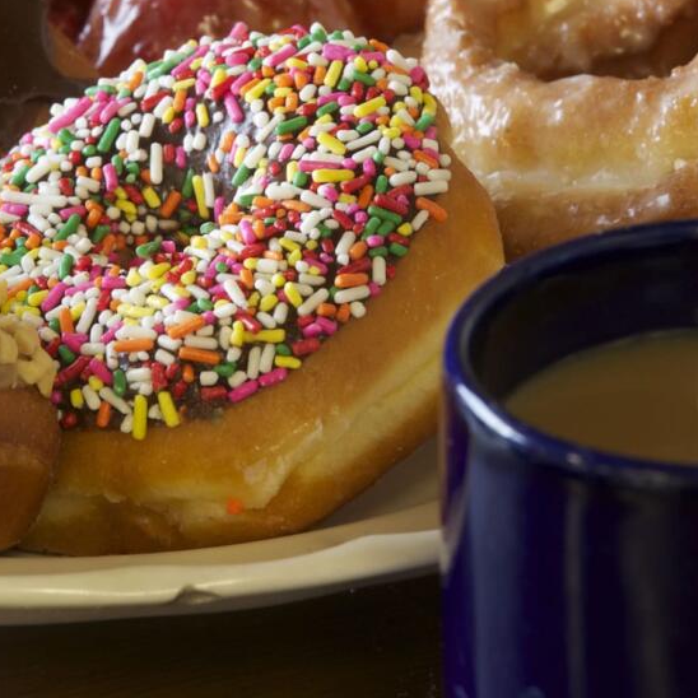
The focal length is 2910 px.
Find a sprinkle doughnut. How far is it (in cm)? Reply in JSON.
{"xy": [232, 283], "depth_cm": 43.5}
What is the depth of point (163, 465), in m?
0.427
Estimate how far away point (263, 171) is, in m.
0.451
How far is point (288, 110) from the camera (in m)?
0.456
